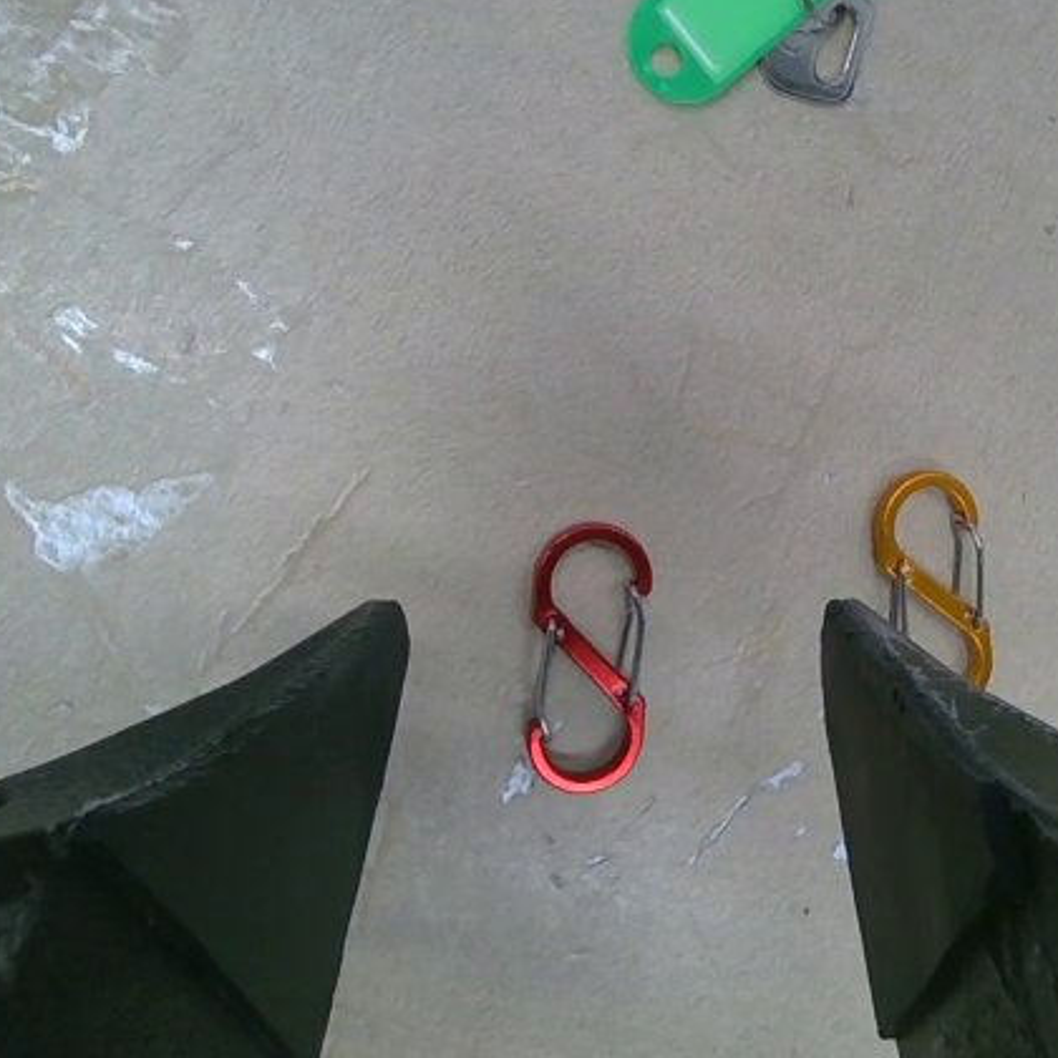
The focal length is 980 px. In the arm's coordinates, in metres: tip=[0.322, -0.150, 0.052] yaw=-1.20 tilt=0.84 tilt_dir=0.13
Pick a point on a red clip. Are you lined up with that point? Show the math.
Red clip: pixel (555, 623)
Where the gripper would land, going straight down: (567, 588)
Offset right in the picture: about -0.003 m
Offset up in the picture: about -0.006 m
Picture right, in the arm's axes = (cos(yaw), sin(yaw)) = (cos(-1.20), sin(-1.20)) = (0.362, -0.932)
Picture up, in the arm's axes = (-sin(yaw), cos(yaw)) = (0.932, 0.362)
Move = offset right * picture right + offset up * picture up = -0.003 * (0.362, -0.932) + (-0.006) * (0.932, 0.362) = (-0.007, 0.001) m
New position = tip + move = (0.322, -0.150) + (-0.007, 0.001) = (0.315, -0.149) m
Length of the move = sqrt((-0.007)^2 + 0.001^2) = 0.007 m
Lined up (within 0.02 m)? 0.007 < 0.02, so yes
